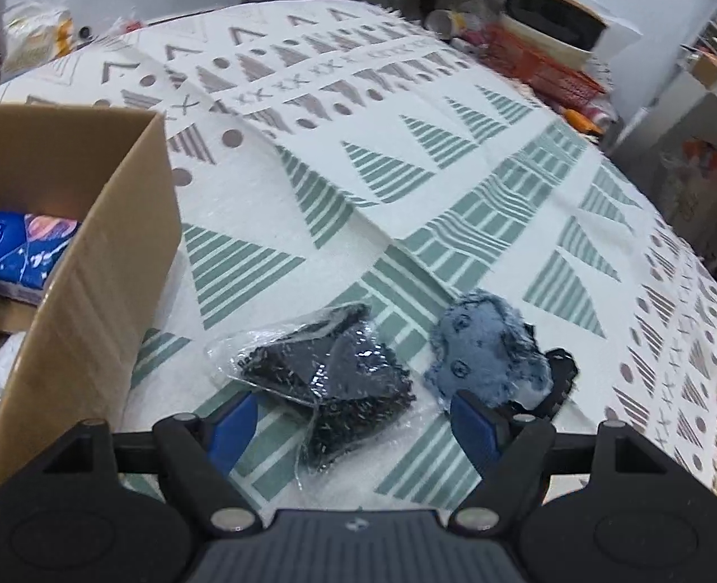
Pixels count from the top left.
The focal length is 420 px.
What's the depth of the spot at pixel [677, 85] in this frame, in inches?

15.0 in

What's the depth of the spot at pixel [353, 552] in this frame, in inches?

2.0 in

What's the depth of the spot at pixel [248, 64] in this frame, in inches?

13.8 in

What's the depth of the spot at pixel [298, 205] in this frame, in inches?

10.0 in

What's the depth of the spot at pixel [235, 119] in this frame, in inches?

10.7 in

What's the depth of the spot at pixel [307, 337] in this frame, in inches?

6.9 in

